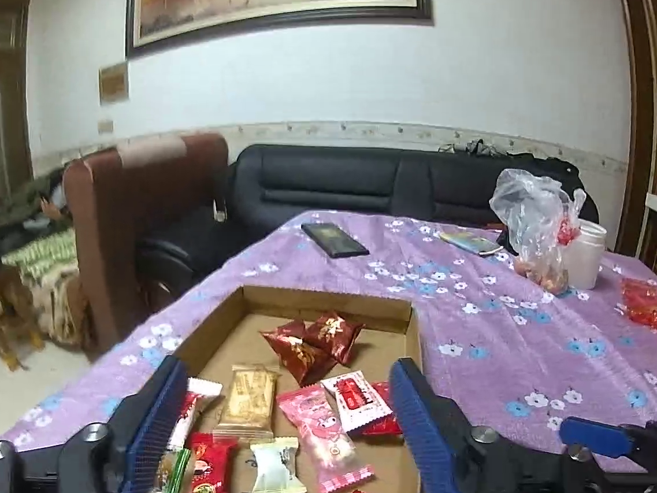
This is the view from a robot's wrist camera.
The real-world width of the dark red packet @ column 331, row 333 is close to 4.7 centimetres.
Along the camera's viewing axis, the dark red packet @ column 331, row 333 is 34.5 centimetres out.
